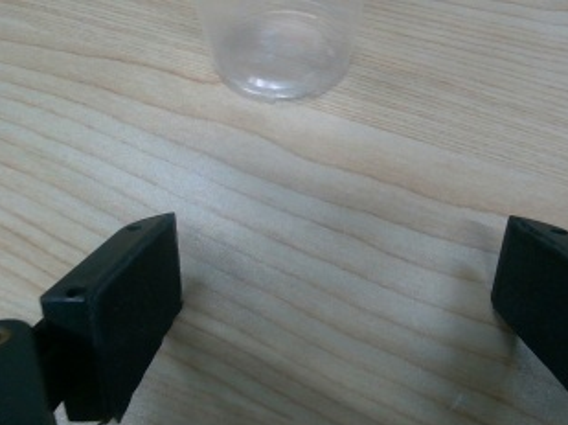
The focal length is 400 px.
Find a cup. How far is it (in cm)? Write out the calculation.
Position in the image: (280, 41)
Edges: (212, 50), (352, 50)
Span in pixels = 352 - 212 = 140 px
True span ≈ 4.8 cm
Distance = focal length × true span / span in pixels = 400 × 4.8 / 140 = 13.7 cm
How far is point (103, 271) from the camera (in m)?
0.063
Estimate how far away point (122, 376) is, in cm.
6.5
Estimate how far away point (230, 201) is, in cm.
11.5
